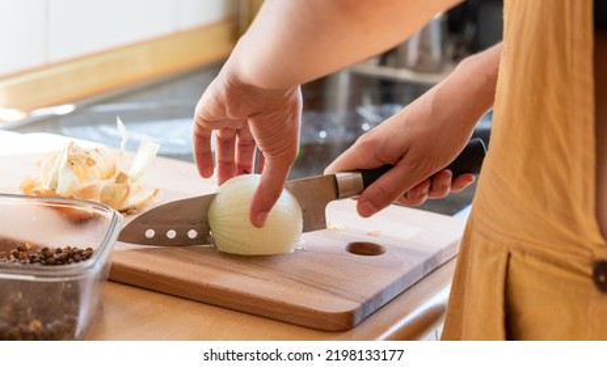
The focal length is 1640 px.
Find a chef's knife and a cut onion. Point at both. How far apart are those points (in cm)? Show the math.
Chef's knife: at (304, 190), depth ~ 136.0 cm
Cut onion: at (241, 227), depth ~ 132.4 cm
Gap in the image plane ~ 5.9 cm
Depth gap = 136.0 - 132.4 = 3.6 cm
Total distance = sqrt(gap in the image plane**2 + depth gap**2) = sqrt(5.9**2 + 3.6**2) = 6.9 cm
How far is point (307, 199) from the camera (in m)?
1.361
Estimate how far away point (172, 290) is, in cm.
128.6
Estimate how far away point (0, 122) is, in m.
1.814
